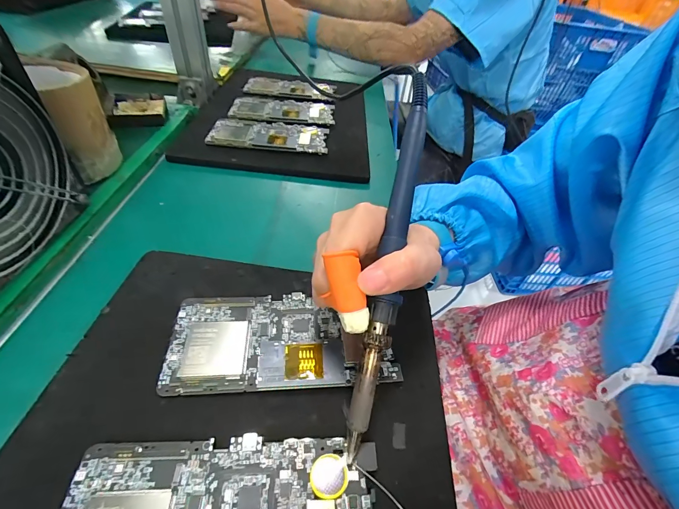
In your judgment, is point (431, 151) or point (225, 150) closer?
point (225, 150)

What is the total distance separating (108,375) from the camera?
20.4cm

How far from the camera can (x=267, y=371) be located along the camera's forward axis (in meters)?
0.208

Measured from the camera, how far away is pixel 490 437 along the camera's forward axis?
31.3 cm

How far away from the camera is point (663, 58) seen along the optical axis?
0.209 meters

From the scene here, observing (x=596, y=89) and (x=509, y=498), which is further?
(x=509, y=498)

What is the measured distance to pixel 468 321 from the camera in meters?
0.403

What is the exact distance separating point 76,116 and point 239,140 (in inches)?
6.52

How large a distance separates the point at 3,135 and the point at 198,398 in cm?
21.6

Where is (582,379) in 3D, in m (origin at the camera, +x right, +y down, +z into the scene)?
(0.192, 0.099, 0.252)

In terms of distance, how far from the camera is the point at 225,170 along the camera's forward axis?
0.393m

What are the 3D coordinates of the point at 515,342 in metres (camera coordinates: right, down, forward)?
(0.182, 0.092, 0.331)

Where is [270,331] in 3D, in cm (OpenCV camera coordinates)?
(-5.0, 5.6, 23.3)

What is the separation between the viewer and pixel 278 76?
609 millimetres

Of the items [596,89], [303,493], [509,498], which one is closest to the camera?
[303,493]

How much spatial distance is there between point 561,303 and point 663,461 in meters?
0.189

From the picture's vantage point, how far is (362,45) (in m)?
0.659

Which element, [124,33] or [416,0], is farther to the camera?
[416,0]

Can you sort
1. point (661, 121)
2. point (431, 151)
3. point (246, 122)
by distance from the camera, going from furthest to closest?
point (431, 151) → point (246, 122) → point (661, 121)

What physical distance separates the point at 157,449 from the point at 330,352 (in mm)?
112

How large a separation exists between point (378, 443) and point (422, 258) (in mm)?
117

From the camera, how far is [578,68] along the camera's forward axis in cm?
127.5

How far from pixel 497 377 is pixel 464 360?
77 millimetres
